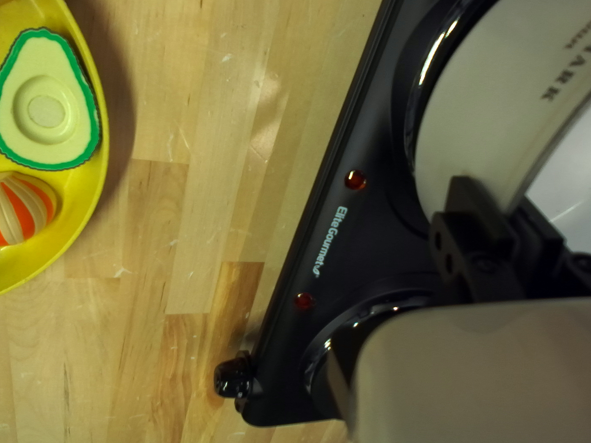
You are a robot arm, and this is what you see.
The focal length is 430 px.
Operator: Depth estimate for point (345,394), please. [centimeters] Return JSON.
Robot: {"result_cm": 9.1}
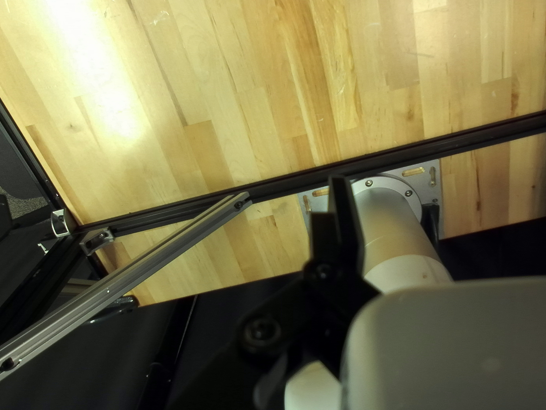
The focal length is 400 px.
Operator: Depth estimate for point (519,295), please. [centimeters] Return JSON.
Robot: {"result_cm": 7.2}
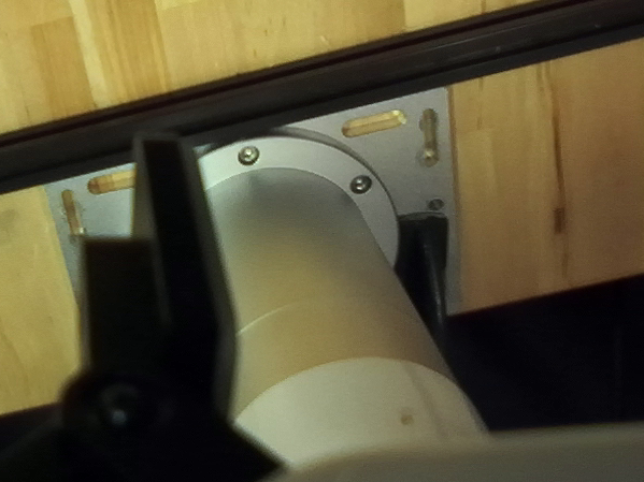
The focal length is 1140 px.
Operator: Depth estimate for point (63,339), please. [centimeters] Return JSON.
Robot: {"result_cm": 55.7}
